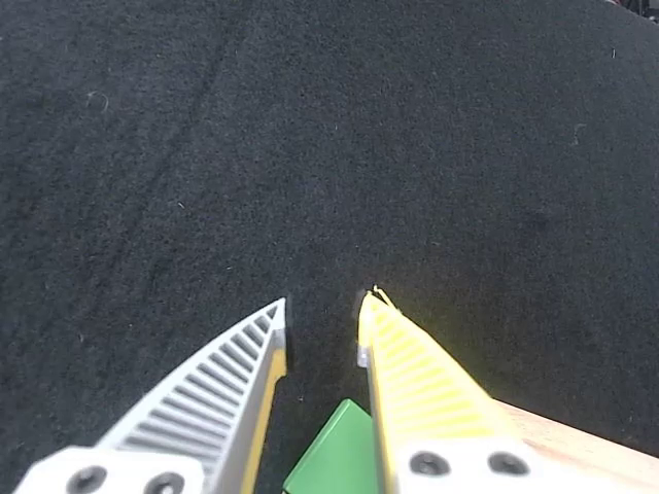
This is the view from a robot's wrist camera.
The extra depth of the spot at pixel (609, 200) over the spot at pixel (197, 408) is 14 cm.
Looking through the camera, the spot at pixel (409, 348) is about 11 cm away.
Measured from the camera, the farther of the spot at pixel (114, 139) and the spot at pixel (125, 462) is the spot at pixel (114, 139).
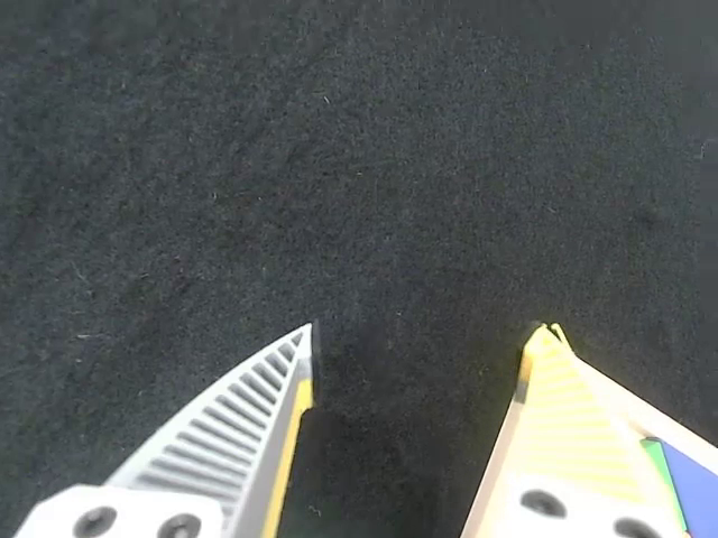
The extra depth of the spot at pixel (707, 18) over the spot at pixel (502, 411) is 9 cm.
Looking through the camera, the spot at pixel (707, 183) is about 25 cm away.
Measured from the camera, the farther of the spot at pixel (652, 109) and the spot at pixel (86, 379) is the spot at pixel (652, 109).
